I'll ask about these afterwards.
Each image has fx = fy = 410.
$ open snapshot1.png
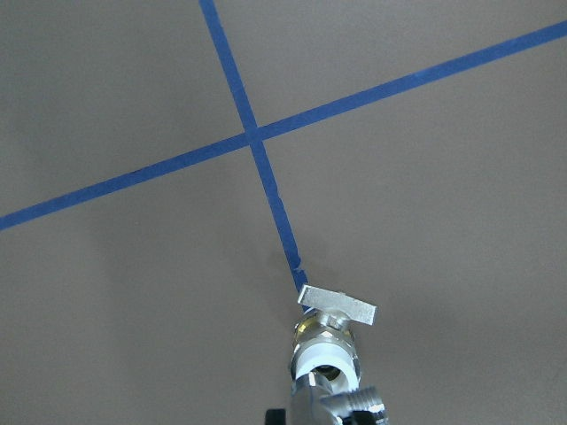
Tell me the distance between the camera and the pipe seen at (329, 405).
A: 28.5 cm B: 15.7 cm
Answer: B
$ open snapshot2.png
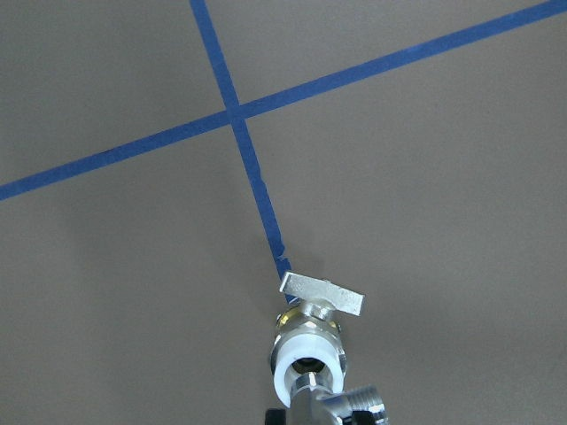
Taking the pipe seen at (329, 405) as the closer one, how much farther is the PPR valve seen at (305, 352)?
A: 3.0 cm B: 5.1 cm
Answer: B
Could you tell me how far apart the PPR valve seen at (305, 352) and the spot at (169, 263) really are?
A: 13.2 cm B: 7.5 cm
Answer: A
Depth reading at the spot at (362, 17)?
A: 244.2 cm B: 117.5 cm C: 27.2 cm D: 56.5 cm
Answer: C
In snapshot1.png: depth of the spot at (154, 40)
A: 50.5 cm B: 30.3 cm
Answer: B
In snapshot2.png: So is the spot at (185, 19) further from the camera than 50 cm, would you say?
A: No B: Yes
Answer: A
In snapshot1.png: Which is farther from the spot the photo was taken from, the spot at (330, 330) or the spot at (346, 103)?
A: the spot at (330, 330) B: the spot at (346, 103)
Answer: B
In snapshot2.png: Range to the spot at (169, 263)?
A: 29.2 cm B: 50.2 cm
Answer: A
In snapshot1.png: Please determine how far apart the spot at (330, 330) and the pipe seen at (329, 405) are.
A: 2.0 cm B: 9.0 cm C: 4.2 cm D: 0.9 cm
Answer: B
